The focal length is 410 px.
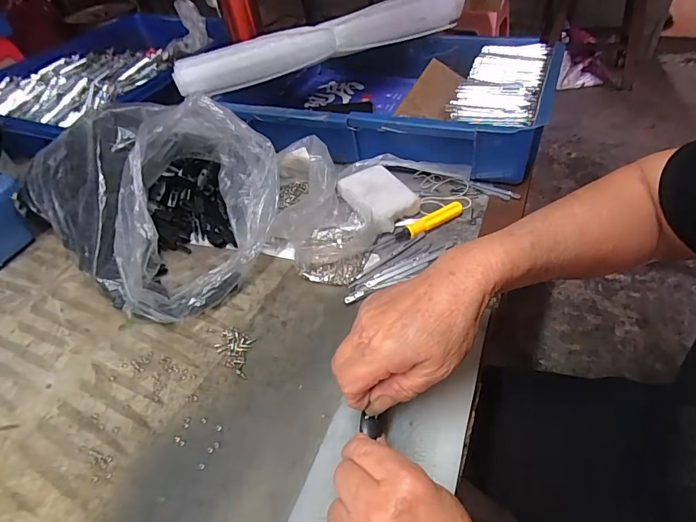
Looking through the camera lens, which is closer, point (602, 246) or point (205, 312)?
point (602, 246)

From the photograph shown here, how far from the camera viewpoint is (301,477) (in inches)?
11.27

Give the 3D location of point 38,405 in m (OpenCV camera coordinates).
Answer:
(-0.244, 0.115, 0.360)

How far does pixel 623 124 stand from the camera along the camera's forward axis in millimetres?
1508

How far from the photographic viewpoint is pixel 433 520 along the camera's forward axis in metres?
0.203

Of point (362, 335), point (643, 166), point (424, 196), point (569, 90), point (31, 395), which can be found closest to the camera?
point (362, 335)

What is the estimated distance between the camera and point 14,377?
0.382 m

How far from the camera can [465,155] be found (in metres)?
0.453

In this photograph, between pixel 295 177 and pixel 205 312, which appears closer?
pixel 205 312

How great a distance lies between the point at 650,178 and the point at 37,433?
1.633 ft

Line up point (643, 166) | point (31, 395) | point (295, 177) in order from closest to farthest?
point (643, 166), point (31, 395), point (295, 177)

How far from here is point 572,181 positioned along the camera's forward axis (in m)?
1.381

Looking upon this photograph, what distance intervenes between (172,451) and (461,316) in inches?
9.05

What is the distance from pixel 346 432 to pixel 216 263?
238 millimetres

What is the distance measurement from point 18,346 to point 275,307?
22.9 centimetres

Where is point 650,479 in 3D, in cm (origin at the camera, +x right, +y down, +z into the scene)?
(18.7, 13.4, 23.7)

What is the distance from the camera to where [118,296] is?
0.411 metres

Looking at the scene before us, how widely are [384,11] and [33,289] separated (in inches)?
21.40

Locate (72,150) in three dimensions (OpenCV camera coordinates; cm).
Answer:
(-29.1, -11.9, 47.9)

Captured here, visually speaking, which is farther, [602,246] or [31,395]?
[31,395]

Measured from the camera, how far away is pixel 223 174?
1.588 ft

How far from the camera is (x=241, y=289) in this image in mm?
418

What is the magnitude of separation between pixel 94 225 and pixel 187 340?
0.496 ft
